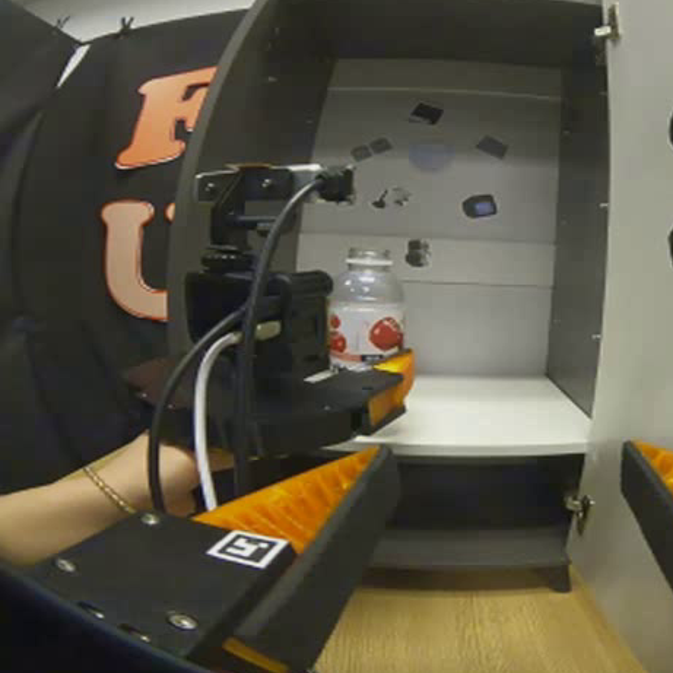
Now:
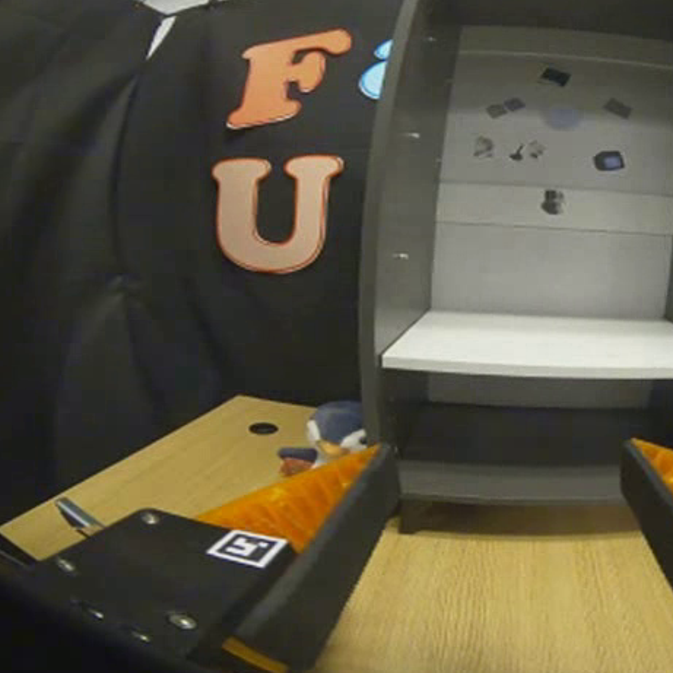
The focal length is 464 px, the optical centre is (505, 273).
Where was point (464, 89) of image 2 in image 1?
[330, 130]
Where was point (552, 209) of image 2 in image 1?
[416, 261]
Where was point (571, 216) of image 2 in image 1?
[437, 268]
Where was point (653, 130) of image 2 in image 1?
[531, 170]
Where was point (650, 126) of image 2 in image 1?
[528, 165]
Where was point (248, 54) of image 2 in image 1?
[145, 89]
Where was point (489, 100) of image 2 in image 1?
[355, 141]
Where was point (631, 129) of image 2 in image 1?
[507, 169]
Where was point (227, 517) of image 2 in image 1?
on the gripper
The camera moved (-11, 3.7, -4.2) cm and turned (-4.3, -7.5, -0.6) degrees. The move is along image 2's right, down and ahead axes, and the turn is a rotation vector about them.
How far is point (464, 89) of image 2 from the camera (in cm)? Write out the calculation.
Same point in image 1: (330, 130)
Lens distortion: too large to triangulate
Estimated depth ≈ 67.4 cm
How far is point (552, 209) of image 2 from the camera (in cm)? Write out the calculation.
Same point in image 1: (416, 261)
Lens distortion: too large to triangulate
Estimated depth ≈ 68.8 cm
